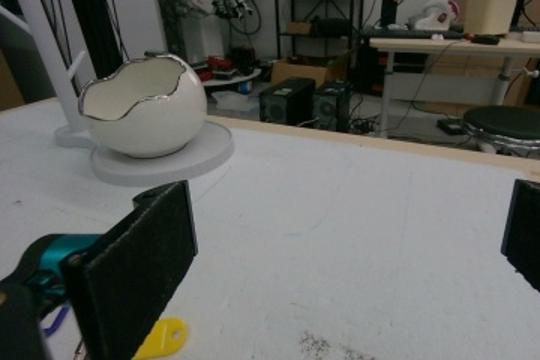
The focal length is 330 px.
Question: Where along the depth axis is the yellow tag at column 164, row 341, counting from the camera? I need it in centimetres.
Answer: 19.2cm

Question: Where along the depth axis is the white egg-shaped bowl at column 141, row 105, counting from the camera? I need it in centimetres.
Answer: 32.0cm

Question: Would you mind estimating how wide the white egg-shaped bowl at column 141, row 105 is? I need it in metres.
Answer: 0.127m

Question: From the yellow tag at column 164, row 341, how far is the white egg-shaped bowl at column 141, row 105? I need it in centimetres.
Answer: 22.7cm

